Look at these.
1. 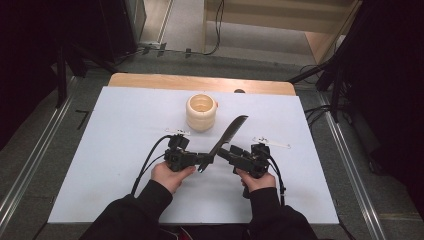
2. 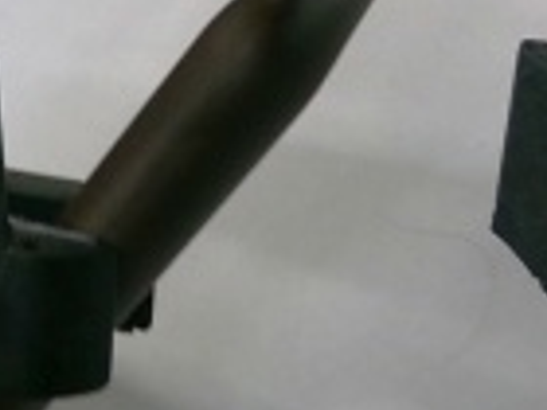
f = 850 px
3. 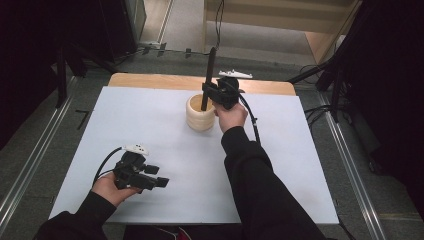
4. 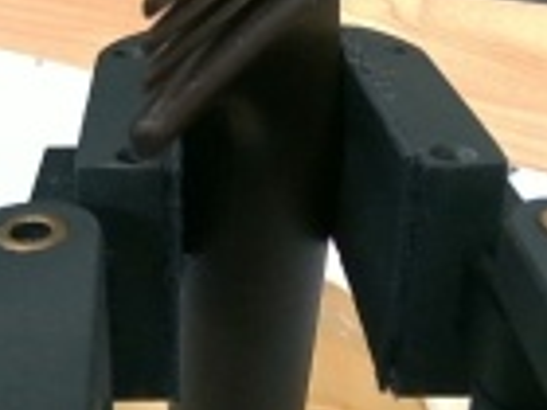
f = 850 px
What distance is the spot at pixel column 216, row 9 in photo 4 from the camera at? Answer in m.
0.081
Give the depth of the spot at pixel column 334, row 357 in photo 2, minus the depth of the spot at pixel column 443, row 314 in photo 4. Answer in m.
0.111
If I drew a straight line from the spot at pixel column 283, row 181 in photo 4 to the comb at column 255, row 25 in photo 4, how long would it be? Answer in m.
0.019
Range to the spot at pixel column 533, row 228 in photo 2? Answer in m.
0.107
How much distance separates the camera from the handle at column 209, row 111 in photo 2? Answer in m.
0.113
